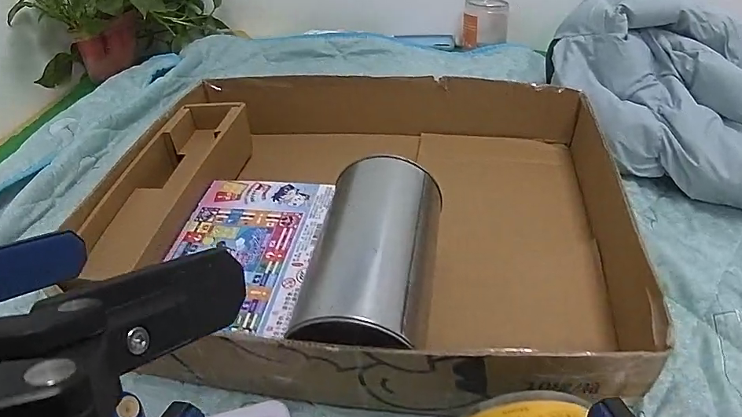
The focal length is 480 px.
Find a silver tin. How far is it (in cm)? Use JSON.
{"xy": [363, 292], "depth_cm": 25.8}
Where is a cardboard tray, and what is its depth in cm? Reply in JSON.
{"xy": [542, 292], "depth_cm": 35.5}
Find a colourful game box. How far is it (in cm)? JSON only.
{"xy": [267, 225], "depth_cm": 37.1}
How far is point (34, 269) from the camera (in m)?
0.134
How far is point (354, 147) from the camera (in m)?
0.516
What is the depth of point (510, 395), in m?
0.218
